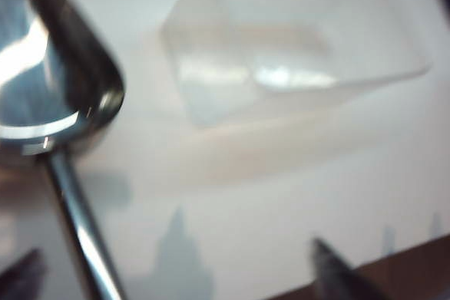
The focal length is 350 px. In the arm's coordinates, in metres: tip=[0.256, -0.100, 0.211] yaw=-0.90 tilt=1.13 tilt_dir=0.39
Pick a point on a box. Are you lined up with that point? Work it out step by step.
Box: at (296, 48)
Where the gripper would land, going straight down: (53, 296)
Offset right in the image ~ 0.235 m
Offset up in the image ~ 0.312 m
Image right, in the arm's axes = (cos(yaw), sin(yaw)) = (cos(-0.90), sin(-0.90)) = (0.622, -0.783)
Image up, in the arm's axes = (-sin(yaw), cos(yaw)) = (0.783, 0.622)
Move = offset right * image right + offset up * image up = 0.235 * (0.622, -0.783) + 0.312 * (0.783, 0.622) = (0.390, 0.010) m
Goal = tip + move = (0.256, -0.100) + (0.390, 0.010) = (0.646, -0.090) m
Length of the move = sqrt(0.390**2 + 0.010**2) = 0.390 m
Lined up (within 0.02 m)? 0.390 >= 0.02, so no
